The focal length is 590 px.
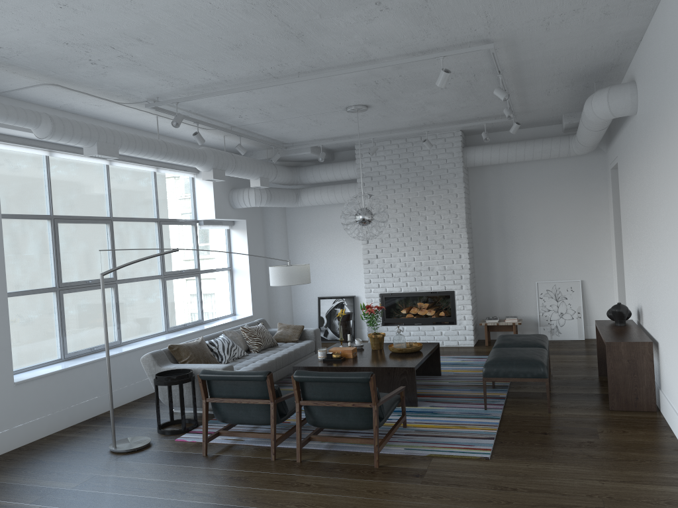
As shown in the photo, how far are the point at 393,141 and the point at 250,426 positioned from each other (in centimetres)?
515

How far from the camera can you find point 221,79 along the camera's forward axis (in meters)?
5.34

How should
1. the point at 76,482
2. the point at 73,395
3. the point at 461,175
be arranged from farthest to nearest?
1. the point at 461,175
2. the point at 73,395
3. the point at 76,482

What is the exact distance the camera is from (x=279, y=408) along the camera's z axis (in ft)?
15.9

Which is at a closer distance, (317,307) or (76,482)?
(76,482)

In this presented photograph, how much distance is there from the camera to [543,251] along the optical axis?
891 cm

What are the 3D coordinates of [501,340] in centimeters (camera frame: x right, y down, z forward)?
(181, 96, 654)

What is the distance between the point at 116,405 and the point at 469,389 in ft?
12.7

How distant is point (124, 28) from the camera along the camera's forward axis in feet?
13.2

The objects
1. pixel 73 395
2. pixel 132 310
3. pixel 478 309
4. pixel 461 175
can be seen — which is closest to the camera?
pixel 73 395

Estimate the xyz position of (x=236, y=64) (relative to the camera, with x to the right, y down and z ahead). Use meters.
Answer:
(-0.87, -1.60, 4.95)

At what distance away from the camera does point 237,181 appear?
9422 mm

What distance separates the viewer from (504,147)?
8.60 metres

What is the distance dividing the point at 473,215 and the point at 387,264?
1568mm

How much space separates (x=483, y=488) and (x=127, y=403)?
14.5 feet

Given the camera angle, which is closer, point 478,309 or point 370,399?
point 370,399

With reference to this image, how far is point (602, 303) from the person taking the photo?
341 inches

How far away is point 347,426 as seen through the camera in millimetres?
4518

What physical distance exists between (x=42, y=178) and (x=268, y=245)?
14.6 meters

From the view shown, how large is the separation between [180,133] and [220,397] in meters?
4.03

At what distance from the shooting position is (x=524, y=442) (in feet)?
15.1

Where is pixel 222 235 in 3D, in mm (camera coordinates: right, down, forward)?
(-8749, -1413, 43960)
